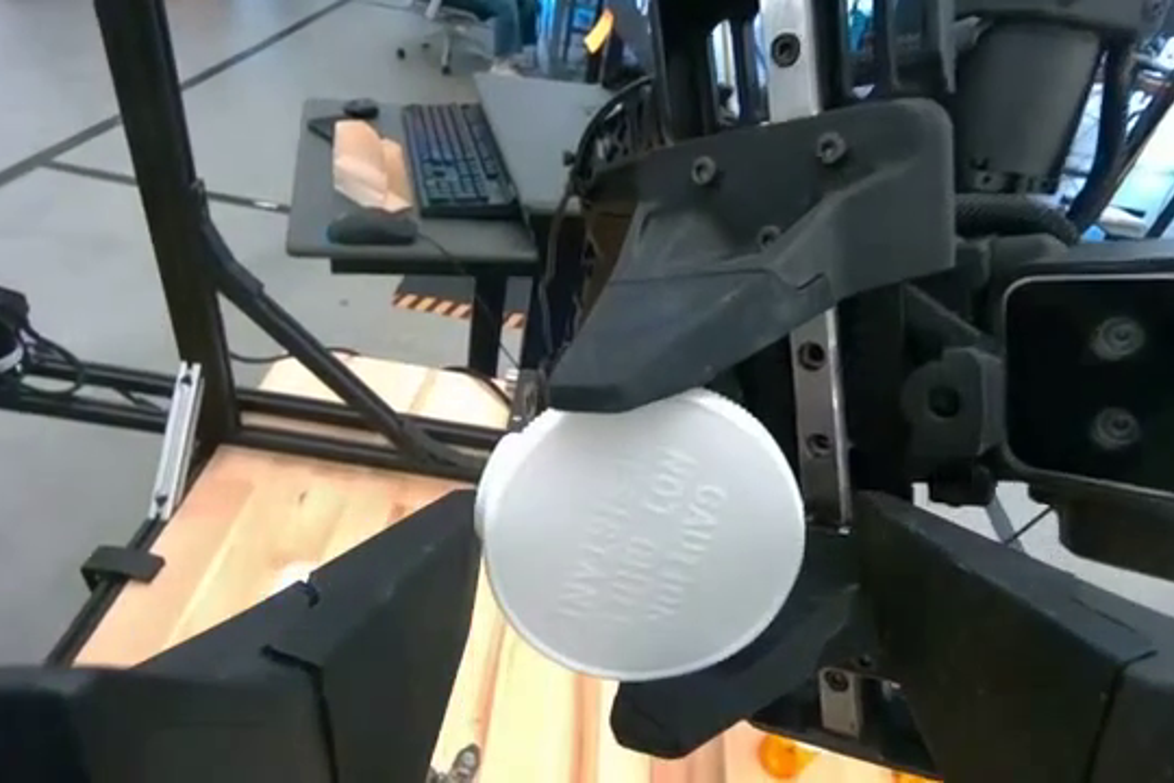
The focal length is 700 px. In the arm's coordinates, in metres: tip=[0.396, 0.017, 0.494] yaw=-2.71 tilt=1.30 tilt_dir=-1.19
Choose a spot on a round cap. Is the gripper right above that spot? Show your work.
Round cap: at (642, 538)
Where the gripper would land: (675, 515)
Error right in the picture ~ -0.006 m
Error up in the picture ~ -0.011 m
Picture right, in the arm's axes = (cos(yaw), sin(yaw)) = (cos(-2.71), sin(-2.71)) = (-0.908, -0.418)
Picture up, in the arm's axes = (-sin(yaw), cos(yaw)) = (0.418, -0.908)
Move = error right * picture right + error up * picture up = -0.006 * (-0.908, -0.418) + (-0.011) * (0.418, -0.908) = (0.001, 0.012) m
Target = tip + move = (0.396, 0.017) + (0.001, 0.012) = (0.397, 0.029) m
Distance to move = sqrt(0.001**2 + 0.012**2) = 0.012 m
Lined up (within 0.02 m)? 0.012 < 0.02, so yes
